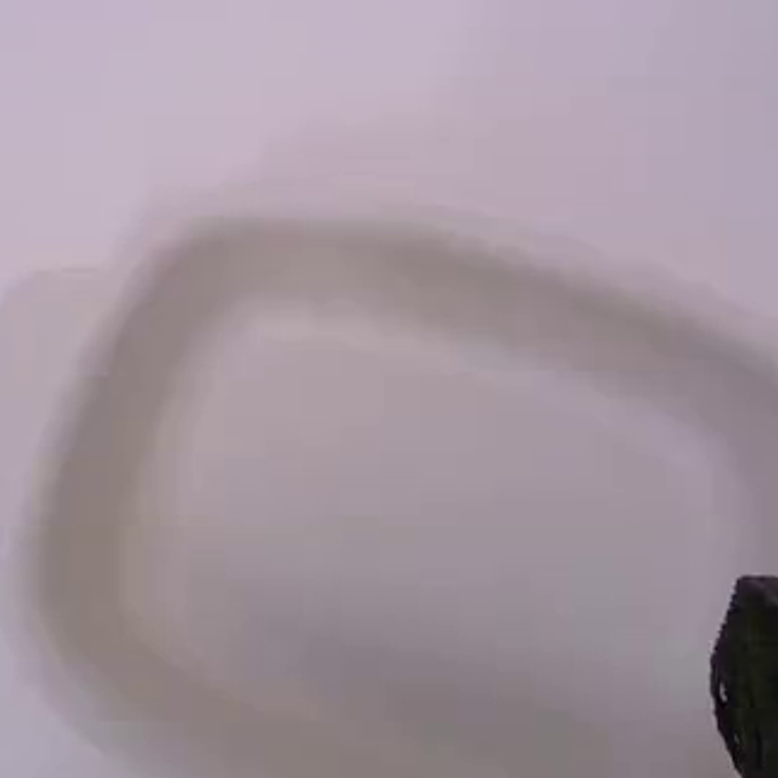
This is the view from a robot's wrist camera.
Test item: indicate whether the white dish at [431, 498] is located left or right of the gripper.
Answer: Right
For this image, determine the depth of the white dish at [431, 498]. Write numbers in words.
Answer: Ten inches
